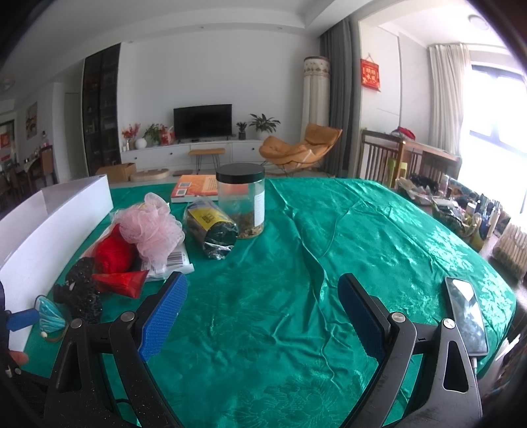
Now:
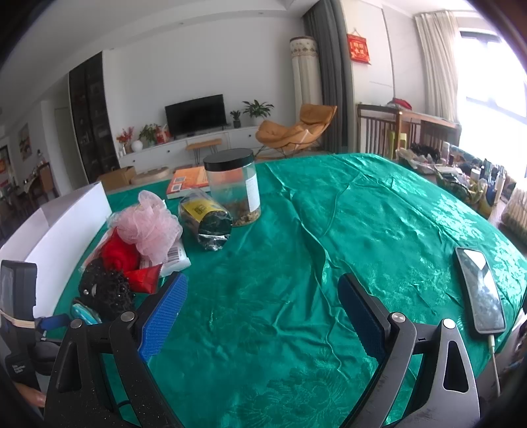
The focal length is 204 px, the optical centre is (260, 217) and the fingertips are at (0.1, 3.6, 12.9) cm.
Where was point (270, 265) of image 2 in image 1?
[271, 279]
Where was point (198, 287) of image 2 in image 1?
[199, 293]
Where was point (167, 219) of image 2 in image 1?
[171, 224]
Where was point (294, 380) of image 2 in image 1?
[290, 387]
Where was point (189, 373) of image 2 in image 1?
[187, 374]
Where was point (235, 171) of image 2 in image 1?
[245, 185]
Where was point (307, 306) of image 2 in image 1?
[304, 319]
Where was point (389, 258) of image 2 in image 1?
[382, 283]
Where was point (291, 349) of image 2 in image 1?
[289, 358]
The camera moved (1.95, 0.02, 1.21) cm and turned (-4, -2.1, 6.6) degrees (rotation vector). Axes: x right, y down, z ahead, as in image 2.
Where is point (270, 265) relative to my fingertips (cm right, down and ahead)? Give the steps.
In image 1: (271, 279)
Lens distortion: small
With the camera's turn undone = (271, 279) rotated by (4, 2.1, -6.6) degrees = (284, 262)
Shift in x = 284 - 270 = 14 px
Pixels from centre = 284 - 260 = 24 px
Depth = (focal length * move right - pixels from centre * move ahead) / shift = (204 * 1.95 - 24 * 1.21) / 14 = (397.8 - 29.04) / 14 = 368.76 / 14 = 26.3 cm
Right of the camera = (x - centre x) * depth / focal length = (270 - 260) * 26.3 / 204 = 1.3 cm
Down from the camera = (y - centre y) * depth / focal length = (265 - 217) * 26.3 / 204 = 6.2 cm
From the fingertips = (right, down, depth) - fingertips = (1.3, 6.2, 26.3) - (0.1, 3.6, 12.9) = (1.2, 2.6, 13.4) cm
Would closing now pinch that exact spot? no
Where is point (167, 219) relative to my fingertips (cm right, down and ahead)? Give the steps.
In image 1: (171, 224)
Lens distortion: too large to triangulate
Depth by eye ~ 25.1 cm
Right of the camera ~ -12.4 cm
Down from the camera ~ 0.3 cm
From the fingertips = (right, down, depth) - fingertips = (-12.4, 0.3, 25.1) - (0.1, 3.6, 12.9) = (-12.5, -3.3, 12.2) cm
Would closing now pinch that exact spot? no
